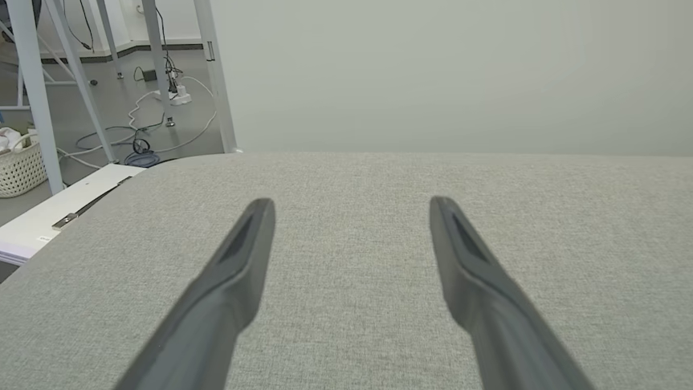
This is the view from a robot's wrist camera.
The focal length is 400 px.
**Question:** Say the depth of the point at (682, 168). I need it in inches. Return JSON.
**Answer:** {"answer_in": 17.1}

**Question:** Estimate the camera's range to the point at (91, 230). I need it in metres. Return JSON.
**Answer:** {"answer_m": 0.388}

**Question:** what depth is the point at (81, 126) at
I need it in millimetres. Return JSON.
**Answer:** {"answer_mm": 1700}

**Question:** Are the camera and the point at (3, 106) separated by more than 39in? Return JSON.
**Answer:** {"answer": true}

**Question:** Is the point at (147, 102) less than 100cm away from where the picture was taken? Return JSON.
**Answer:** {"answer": false}

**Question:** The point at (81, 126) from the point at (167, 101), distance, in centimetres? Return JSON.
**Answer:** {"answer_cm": 43.7}

